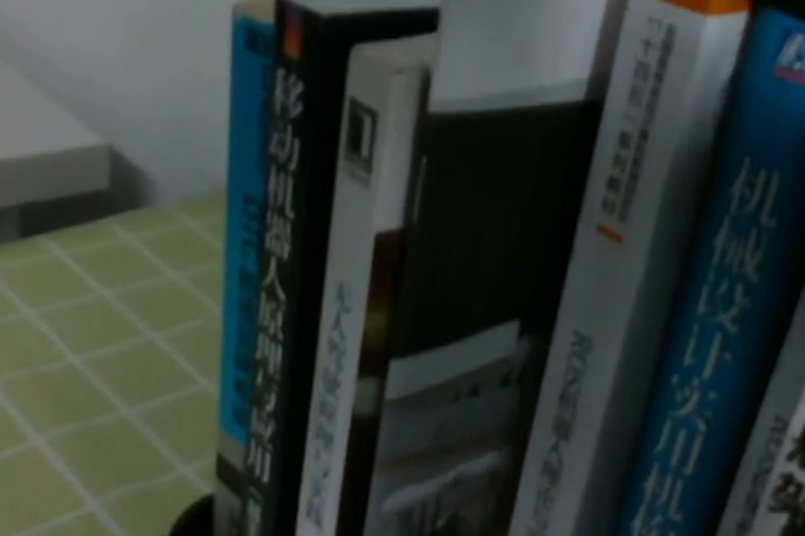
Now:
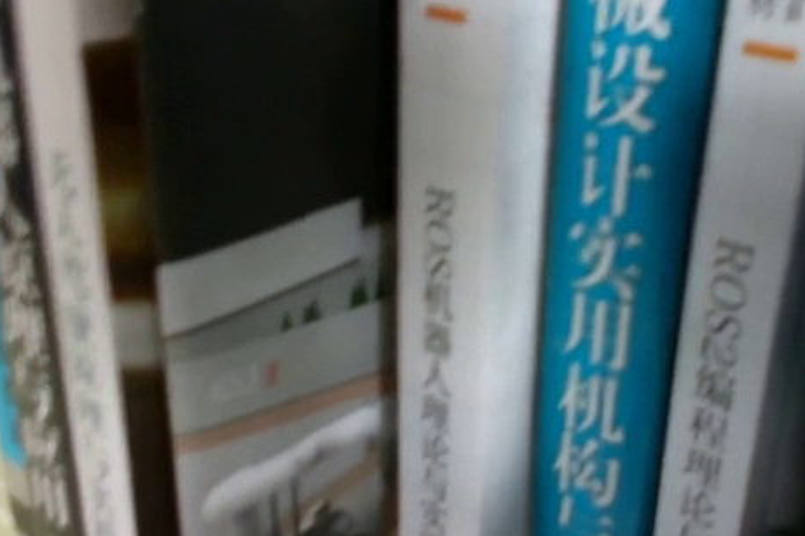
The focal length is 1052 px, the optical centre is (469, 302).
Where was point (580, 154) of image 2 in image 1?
[688, 334]
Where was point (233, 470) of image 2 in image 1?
[405, 487]
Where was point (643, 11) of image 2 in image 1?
[744, 263]
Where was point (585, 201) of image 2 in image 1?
[685, 363]
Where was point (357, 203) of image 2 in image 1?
[517, 322]
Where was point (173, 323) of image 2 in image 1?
[391, 393]
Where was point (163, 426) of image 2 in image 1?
[368, 456]
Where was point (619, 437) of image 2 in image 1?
[679, 518]
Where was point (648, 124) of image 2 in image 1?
[736, 329]
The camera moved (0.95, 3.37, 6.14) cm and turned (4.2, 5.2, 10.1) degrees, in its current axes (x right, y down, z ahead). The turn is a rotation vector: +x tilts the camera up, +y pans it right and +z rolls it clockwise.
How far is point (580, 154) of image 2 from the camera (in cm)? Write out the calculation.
In image 1: (688, 334)
Lens distortion: small
Corrected for the turn = (688, 334) rotated by (-4.2, -5.2, -10.1) degrees = (600, 380)
Disparity in y = 380 - 154 = 226 px
Pixels from centre = 380 - 302 = 78 px
Depth = (focal length * move down - pixels from centre * move ahead) / disparity = (1052 * 3.37 - 78 * 6.14) / 226 = (3545.24 - 478.92) / 226 = 3066.32 / 226 = 13.6 cm
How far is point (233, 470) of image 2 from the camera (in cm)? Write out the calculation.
In image 1: (405, 487)
Lens distortion: small
Corrected for the turn = (405, 487) rotated by (-4.2, -5.2, -10.1) degrees = (348, 586)
Disparity in y = 586 - 470 = 116 px
Pixels from centre = 586 - 302 = 284 px
Depth = (focal length * move down - pixels from centre * move ahead) / disparity = (1052 * 3.37 - 284 * 6.14) / 116 = (3545.24 - 1743.76) / 116 = 1801.48 / 116 = 15.5 cm
